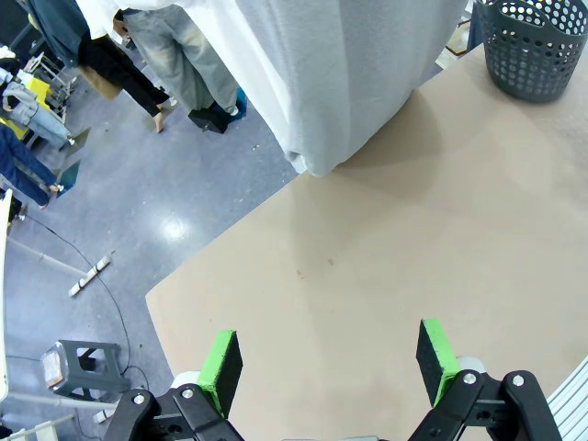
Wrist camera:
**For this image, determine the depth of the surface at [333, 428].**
0.44 metres.

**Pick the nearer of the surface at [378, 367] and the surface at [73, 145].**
The surface at [378, 367].

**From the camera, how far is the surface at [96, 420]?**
1.53 metres.

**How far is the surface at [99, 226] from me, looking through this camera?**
2.19 metres.

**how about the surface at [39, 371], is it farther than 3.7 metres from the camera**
Nope.

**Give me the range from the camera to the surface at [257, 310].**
0.56 metres.

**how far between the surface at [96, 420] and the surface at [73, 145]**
2.71 metres.

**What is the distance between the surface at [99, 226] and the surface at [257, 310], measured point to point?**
2.13 metres.

